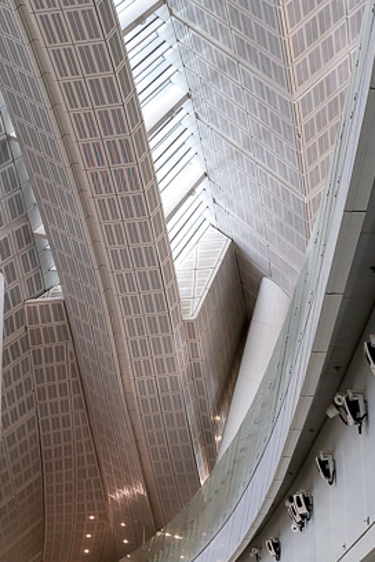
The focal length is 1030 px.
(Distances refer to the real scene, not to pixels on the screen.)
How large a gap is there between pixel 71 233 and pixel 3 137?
3.26 meters

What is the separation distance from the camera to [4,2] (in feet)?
71.1

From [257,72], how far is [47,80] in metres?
5.03

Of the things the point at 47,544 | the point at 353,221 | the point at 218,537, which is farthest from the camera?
the point at 47,544

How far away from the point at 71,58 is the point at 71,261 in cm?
743

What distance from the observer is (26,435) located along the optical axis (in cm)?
3571

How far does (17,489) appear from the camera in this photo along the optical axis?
36.3m

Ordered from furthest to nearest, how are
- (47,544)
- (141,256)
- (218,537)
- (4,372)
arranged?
(47,544) > (4,372) > (141,256) > (218,537)

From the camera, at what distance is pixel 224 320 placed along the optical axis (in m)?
37.9

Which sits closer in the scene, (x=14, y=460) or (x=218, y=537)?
(x=218, y=537)

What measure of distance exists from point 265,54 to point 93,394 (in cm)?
1546

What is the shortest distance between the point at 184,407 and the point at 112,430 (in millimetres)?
3930

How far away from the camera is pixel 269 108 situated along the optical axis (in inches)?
988

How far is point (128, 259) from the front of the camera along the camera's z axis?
28.2 m

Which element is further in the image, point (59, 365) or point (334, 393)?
point (59, 365)

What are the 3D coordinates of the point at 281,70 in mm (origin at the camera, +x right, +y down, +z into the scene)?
(2145, -4787, 23569)

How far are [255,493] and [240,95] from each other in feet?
47.0

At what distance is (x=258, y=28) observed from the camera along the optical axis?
23150mm

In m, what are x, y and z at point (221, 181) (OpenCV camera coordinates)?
(1.08, -3.21, 33.13)

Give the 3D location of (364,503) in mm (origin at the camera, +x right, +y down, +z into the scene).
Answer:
(1435, 1806, 8368)

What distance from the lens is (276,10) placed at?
2209 cm

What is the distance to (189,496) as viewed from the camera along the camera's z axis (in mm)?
36836

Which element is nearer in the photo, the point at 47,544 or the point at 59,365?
the point at 59,365
